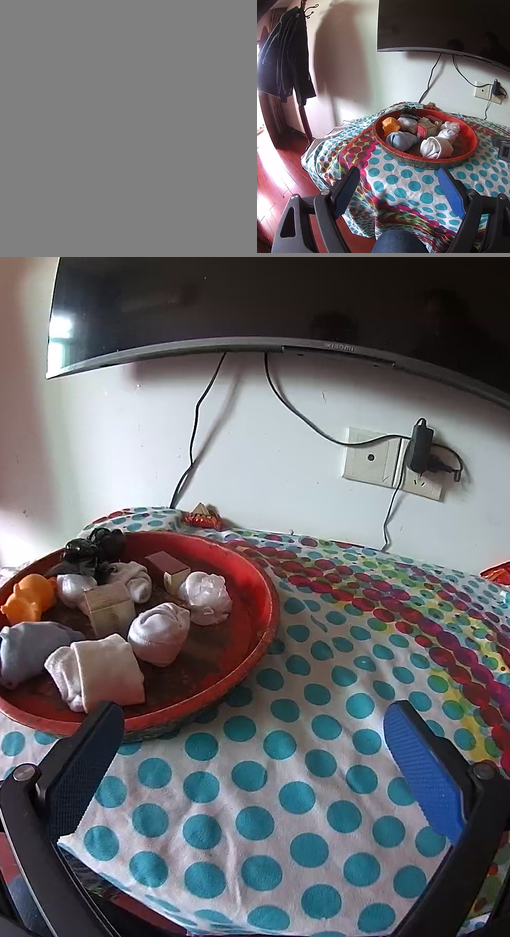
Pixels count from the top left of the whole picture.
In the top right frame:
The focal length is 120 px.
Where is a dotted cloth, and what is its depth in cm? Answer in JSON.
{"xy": [410, 184], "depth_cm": 21.4}
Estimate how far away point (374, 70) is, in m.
0.634
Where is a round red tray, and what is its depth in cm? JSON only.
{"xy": [468, 153], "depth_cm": 23.6}
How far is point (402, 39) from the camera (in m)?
0.414
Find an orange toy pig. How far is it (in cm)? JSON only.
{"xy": [390, 125], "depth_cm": 33.7}
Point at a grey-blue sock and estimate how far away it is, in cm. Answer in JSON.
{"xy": [401, 140], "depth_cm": 27.9}
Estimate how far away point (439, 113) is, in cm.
47.3
